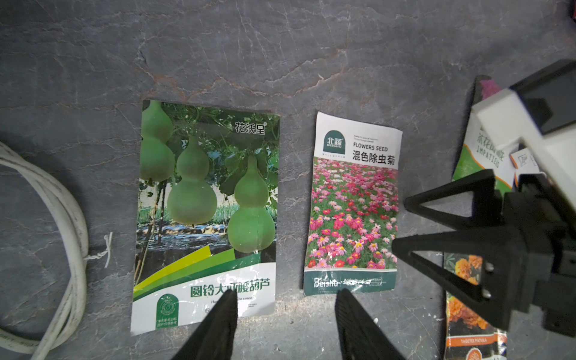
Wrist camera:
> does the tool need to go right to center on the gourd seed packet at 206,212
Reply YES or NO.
NO
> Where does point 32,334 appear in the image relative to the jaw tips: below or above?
Point 32,334 appears below the jaw tips in the image.
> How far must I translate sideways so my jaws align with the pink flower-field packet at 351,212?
Roughly 7 centimeters right.
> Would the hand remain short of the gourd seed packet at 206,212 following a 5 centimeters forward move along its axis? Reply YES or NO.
YES
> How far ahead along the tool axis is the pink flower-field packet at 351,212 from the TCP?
The pink flower-field packet at 351,212: 12 centimeters.
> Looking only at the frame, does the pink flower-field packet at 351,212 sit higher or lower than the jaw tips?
In the frame, the pink flower-field packet at 351,212 appears higher than the jaw tips.
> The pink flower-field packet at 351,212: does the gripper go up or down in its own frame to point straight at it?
Move the gripper down.
